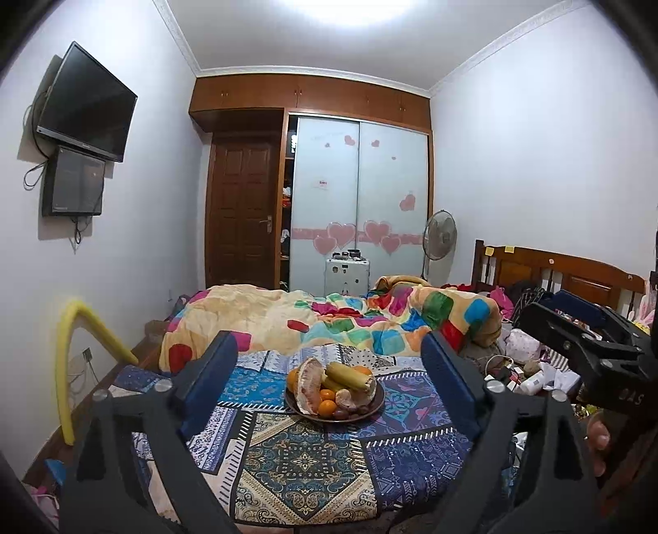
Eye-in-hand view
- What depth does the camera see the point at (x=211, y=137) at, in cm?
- 256.0 cm
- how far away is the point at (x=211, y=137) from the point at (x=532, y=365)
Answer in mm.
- 3529 mm
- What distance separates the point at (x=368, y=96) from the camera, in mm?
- 2176 mm
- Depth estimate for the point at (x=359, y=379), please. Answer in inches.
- 16.2 in
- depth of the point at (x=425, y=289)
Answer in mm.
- 1049 mm
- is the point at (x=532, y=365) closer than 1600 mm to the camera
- yes
